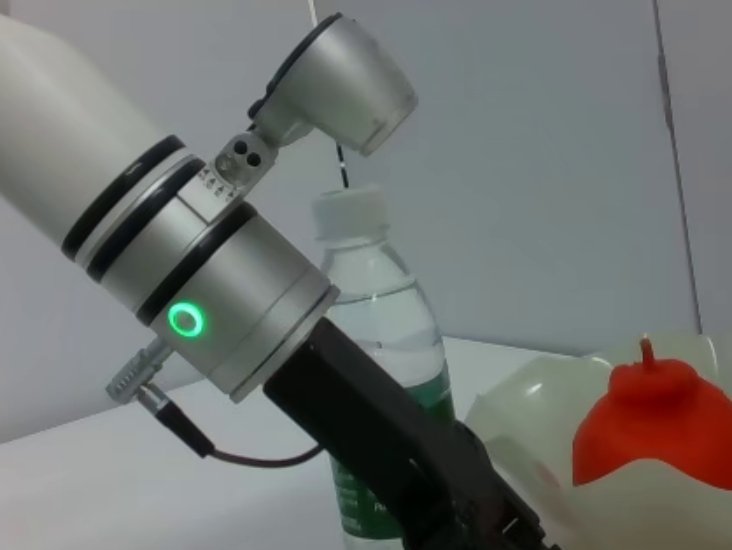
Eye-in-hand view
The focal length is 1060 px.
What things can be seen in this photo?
A silver and white robot arm with a black gripper, a plastic bottle, a pale bowl-like object and a red object are in view.
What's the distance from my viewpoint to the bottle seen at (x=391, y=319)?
about 44.5 cm
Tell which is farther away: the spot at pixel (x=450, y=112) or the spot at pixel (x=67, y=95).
the spot at pixel (x=450, y=112)
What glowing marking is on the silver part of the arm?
There is a glowing green ring on it.
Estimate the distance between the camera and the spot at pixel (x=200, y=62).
about 94.0 cm
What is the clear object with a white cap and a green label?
A plastic bottle
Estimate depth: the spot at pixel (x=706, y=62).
about 63.5 cm
